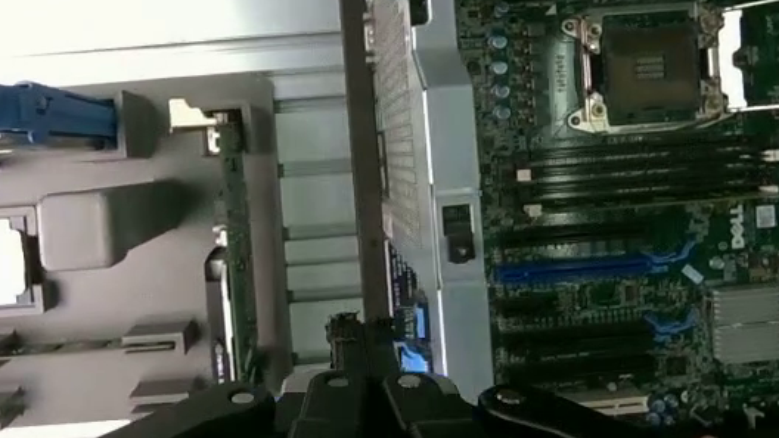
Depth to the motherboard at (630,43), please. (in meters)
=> 0.342 meters
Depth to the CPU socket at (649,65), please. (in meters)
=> 0.343 meters
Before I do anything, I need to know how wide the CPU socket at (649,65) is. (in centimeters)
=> 8.1 centimeters
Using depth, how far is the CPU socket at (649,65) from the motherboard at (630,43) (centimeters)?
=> 1.8 centimeters
